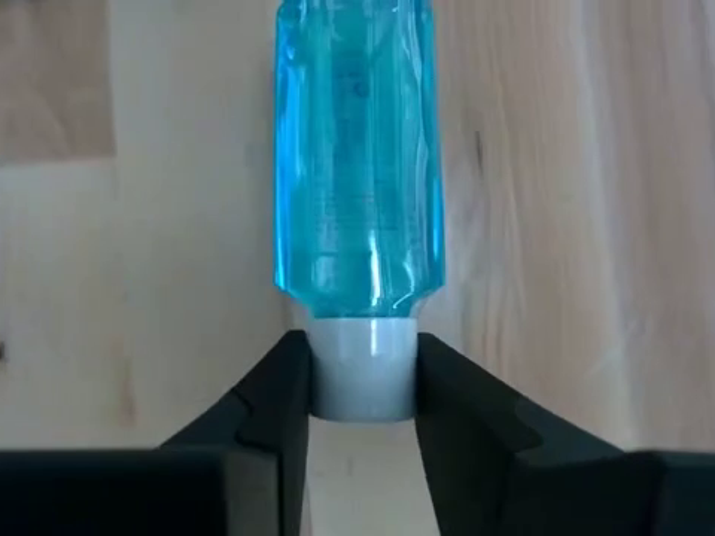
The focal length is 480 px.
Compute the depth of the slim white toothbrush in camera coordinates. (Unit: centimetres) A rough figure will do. slim white toothbrush not visible
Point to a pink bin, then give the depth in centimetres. can't see any pink bin
